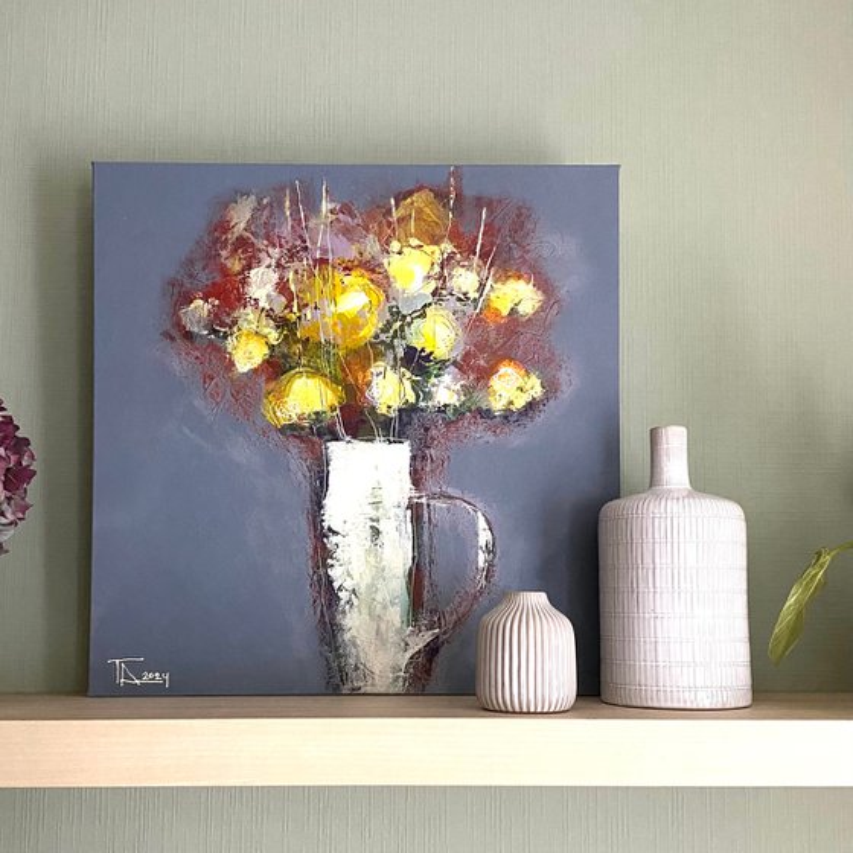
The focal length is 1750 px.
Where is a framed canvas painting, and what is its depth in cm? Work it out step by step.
Location: (346, 419)
Edge pixels: (90, 689), (597, 168)
Apparent size = √((597 − 90)² + (689 − 168)²) = 727 px
True size ≈ 56.0 cm
Distance = focal length × true size ÷ apparent size = 1750 × 56.0 ÷ 727 = 134.8 cm
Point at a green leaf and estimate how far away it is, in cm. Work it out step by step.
Location: (798, 605)
Edge pixels: (773, 661), (826, 549)
Apparent size = √((826 − 773)² + (661 − 549)²) = 124 px
True size ≈ 9.1 cm
Distance = focal length × true size ÷ apparent size = 1750 × 9.1 ÷ 124 = 128.4 cm
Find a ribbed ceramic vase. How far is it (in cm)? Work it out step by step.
Location: (675, 591)
Edge pixels: (666, 427), (678, 707)
Apparent size = √((678 − 666)² + (707 − 427)²) = 280 px
True size ≈ 20.3 cm
Distance = focal length × true size ÷ apparent size = 1750 × 20.3 ÷ 280 = 126.9 cm
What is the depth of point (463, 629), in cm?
133.9
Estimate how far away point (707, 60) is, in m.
1.423
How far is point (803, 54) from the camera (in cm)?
142.3
